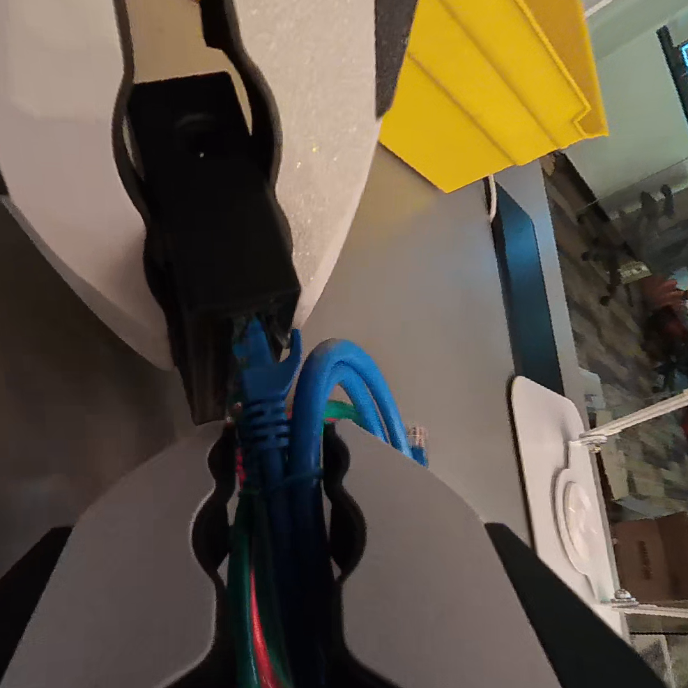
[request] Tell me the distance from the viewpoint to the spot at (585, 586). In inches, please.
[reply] I'd say 17.3 inches.
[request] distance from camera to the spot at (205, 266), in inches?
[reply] It's about 4.5 inches away.
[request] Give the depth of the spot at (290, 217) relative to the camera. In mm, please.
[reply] Around 131 millimetres.
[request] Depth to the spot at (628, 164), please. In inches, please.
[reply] 191.8 inches or so.
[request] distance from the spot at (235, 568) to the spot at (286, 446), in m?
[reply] About 0.035 metres, straight-line.
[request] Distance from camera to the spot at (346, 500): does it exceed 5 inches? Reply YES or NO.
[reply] NO
